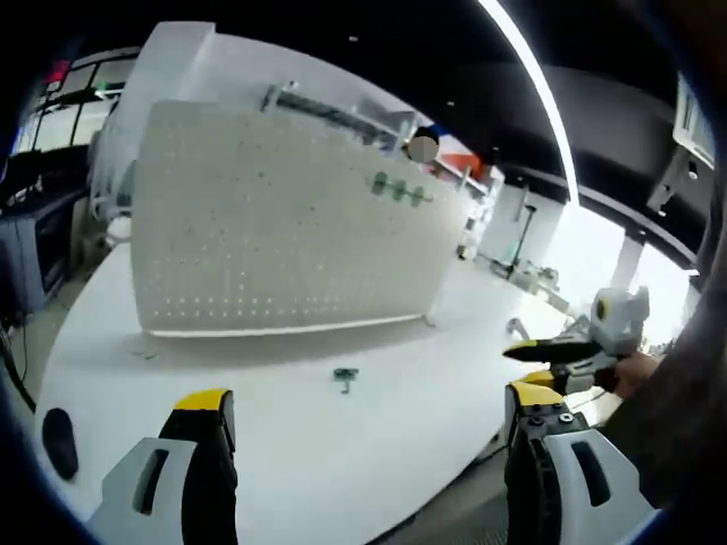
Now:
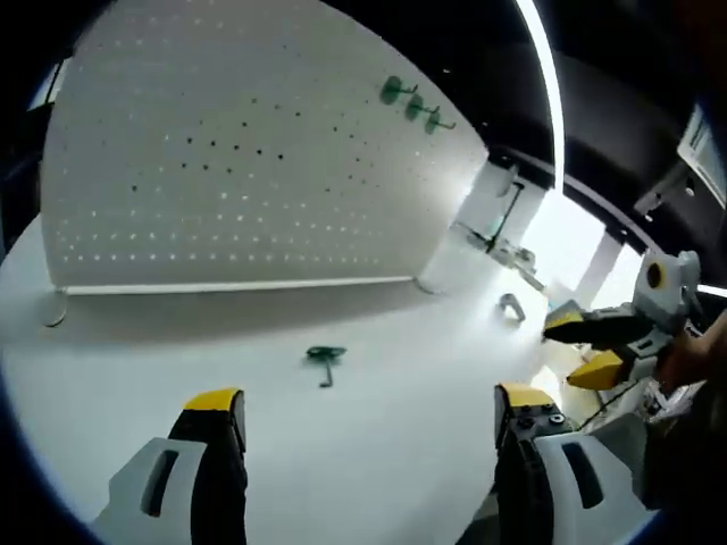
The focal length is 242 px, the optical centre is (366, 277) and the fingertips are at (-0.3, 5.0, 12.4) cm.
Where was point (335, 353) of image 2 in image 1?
[352, 375]
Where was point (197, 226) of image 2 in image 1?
[240, 292]
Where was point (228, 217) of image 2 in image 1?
[265, 285]
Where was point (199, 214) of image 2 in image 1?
[242, 282]
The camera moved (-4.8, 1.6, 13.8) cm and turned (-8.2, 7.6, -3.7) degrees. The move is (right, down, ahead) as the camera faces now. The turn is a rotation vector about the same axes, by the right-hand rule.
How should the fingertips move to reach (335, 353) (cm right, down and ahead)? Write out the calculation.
In image 1: (352, 375)
Lens distortion: too large to triangulate
Depth ≈ 26.2 cm
Right of the camera ≈ -3.5 cm
Down from the camera ≈ 8.6 cm
Offset = (right, down, depth) - fingertips = (-3.5, 8.6, 26.2) - (-0.3, 5.0, 12.4) = (-3.2, 3.6, 13.8) cm
If I closed now, would that point be between the fingertips? no
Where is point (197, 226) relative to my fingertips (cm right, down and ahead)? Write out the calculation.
In image 1: (240, 292)
Lens distortion: too large to triangulate
Depth ≈ 21.0 cm
Right of the camera ≈ -18.3 cm
Down from the camera ≈ -5.5 cm
Offset = (right, down, depth) - fingertips = (-18.3, -5.5, 21.0) - (-0.3, 5.0, 12.4) = (-18.0, -10.5, 8.6) cm
If I closed now, would that point be between the fingertips? no
